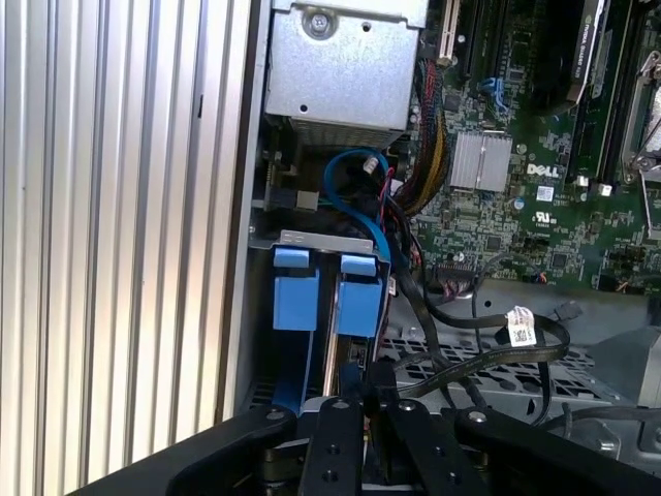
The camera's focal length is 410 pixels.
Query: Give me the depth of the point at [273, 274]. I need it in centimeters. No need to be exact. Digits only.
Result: 20
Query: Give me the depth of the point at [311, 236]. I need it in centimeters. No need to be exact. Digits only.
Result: 19
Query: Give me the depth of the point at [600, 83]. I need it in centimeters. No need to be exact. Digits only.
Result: 30
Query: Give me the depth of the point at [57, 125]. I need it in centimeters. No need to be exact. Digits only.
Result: 33
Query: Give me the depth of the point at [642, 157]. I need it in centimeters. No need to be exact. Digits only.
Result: 32
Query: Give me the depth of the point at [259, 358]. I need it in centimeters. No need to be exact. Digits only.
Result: 30
